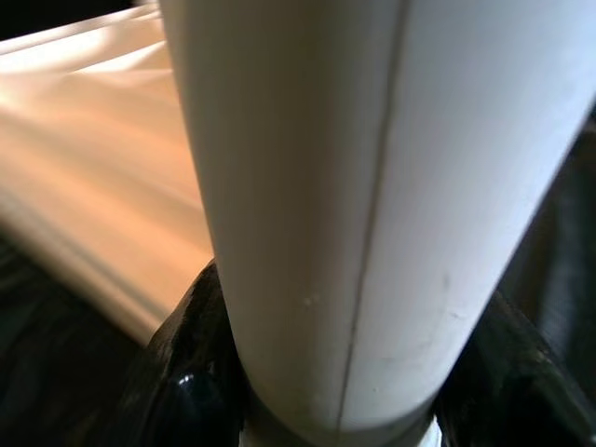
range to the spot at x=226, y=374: 2.4 inches
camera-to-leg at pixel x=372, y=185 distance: 1.8 inches
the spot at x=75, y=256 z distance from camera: 8.0 inches
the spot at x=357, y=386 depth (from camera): 2.2 inches
